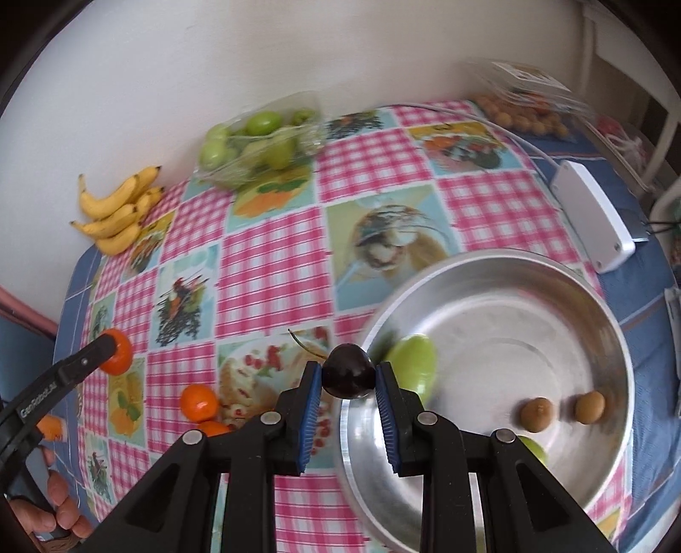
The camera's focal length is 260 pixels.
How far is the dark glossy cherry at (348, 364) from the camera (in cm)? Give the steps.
Actual size ≈ 2.8 cm
Edge pixels: (348, 343), (348, 399)
Size in the image = 399 - 343 = 56 px
Distance = focal length · actual size / size in the image = 260 · 2.8 / 56 = 13.0 cm
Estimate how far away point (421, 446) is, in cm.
7.1
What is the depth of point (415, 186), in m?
0.248
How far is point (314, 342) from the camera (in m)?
0.212
